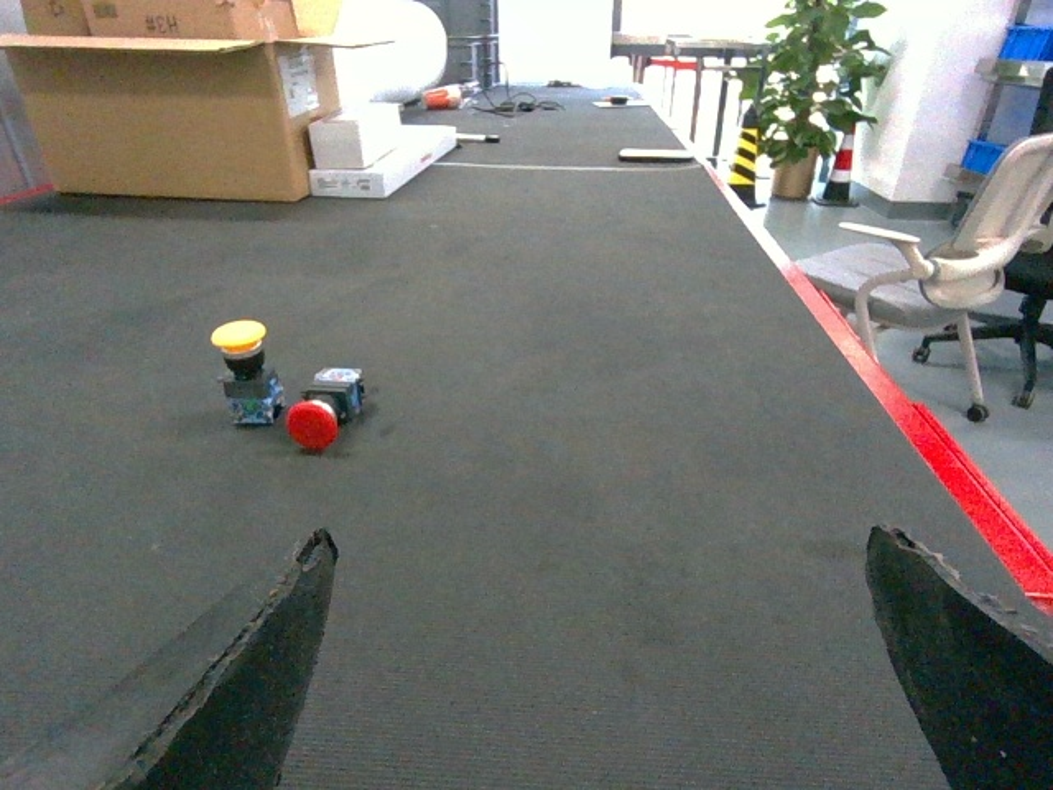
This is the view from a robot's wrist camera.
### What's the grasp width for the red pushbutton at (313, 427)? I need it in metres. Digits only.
0.04

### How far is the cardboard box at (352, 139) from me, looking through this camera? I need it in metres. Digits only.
1.14

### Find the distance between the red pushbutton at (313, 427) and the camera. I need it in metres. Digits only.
0.49

